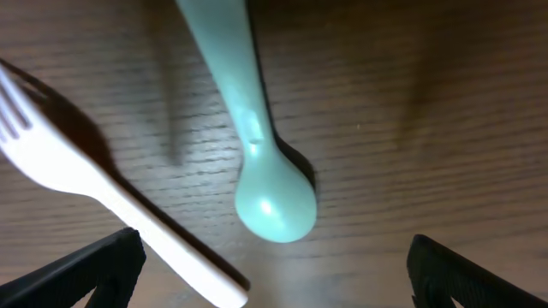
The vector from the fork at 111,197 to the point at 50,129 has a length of 4 centimetres.
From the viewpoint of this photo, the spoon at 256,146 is 10 centimetres away.
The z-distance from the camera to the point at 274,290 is 16 centimetres.
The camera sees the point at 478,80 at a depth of 9 centimetres.
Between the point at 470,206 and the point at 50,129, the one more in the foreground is the point at 50,129.
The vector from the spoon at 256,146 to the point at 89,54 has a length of 6 centimetres.
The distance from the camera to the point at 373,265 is 15 centimetres.
